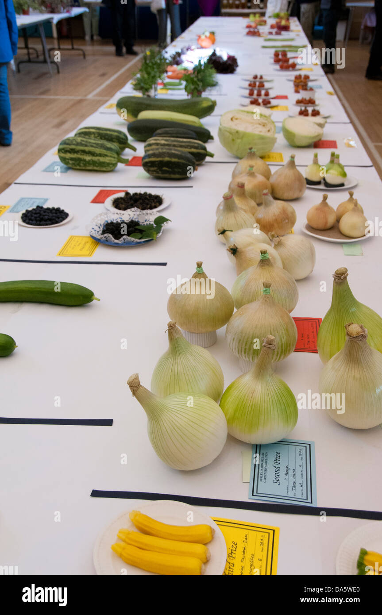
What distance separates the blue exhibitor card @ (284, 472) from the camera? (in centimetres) 118.9 centimetres
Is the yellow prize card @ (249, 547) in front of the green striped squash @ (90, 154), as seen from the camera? yes
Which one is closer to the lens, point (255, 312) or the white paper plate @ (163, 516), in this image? the white paper plate @ (163, 516)
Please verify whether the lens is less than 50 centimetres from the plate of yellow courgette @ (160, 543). no
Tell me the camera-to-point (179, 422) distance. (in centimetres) 113.2 centimetres
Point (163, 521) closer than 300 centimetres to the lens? yes
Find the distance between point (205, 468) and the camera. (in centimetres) 120.3 centimetres
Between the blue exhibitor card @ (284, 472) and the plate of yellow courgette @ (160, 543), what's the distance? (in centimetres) 24.0 centimetres
